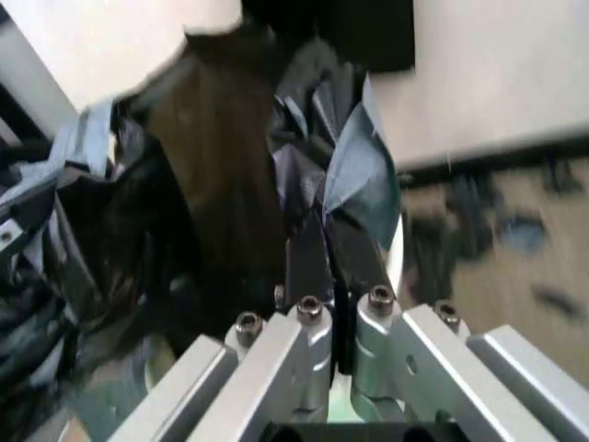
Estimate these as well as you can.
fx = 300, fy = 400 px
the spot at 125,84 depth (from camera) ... 24.5 inches.
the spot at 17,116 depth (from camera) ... 37.9 inches.
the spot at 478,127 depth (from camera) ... 19.1 inches.
